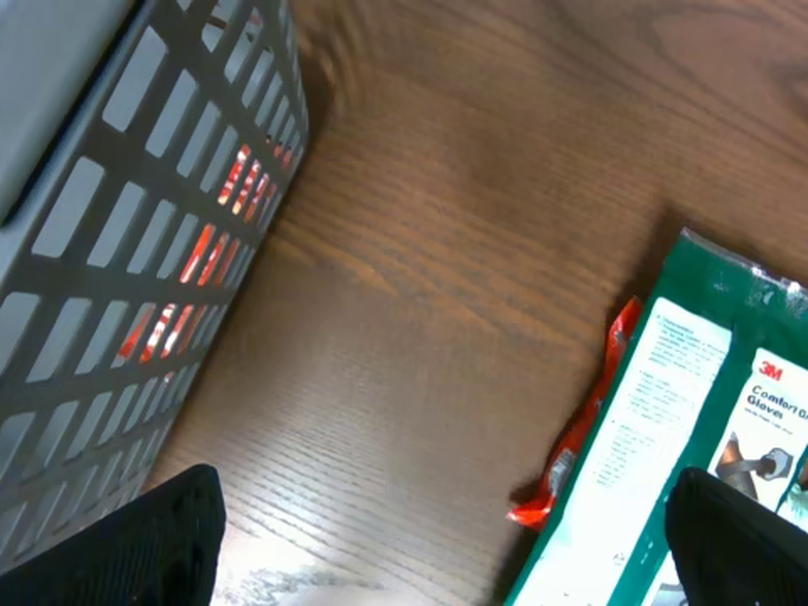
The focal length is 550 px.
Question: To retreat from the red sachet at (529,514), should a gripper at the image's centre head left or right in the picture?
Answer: Left

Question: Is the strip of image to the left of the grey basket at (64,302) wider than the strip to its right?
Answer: No

